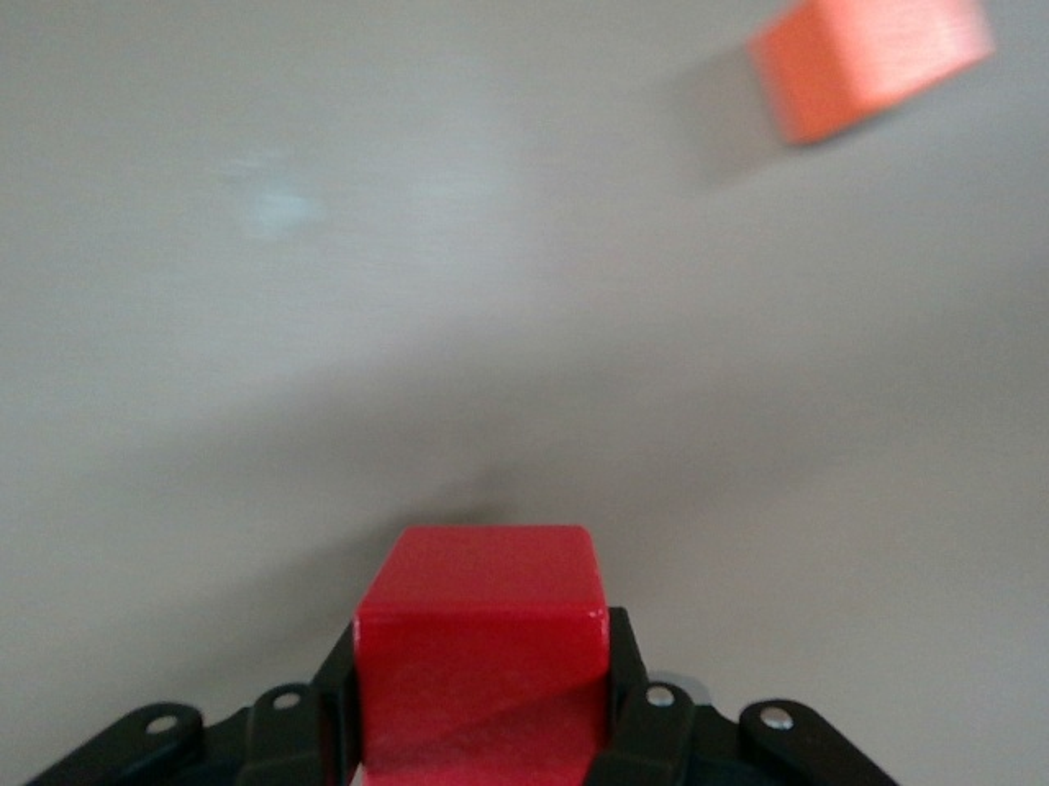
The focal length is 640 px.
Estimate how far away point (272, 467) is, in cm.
24.5
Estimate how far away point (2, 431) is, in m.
0.23
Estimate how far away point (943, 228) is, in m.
0.29
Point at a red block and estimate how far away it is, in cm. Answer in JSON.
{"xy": [482, 621], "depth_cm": 12.3}
